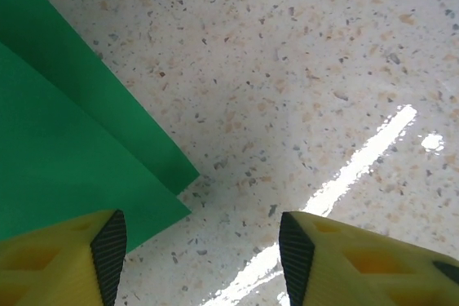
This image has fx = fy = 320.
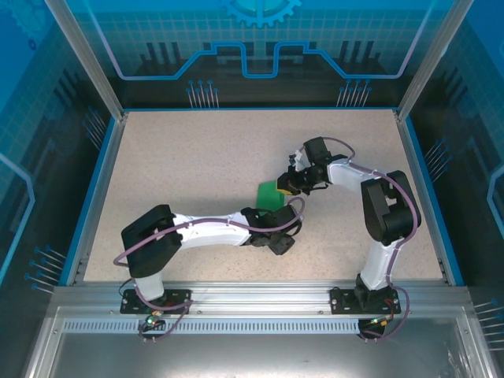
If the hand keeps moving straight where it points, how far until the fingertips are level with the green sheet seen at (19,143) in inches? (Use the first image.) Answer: 1.7 inches
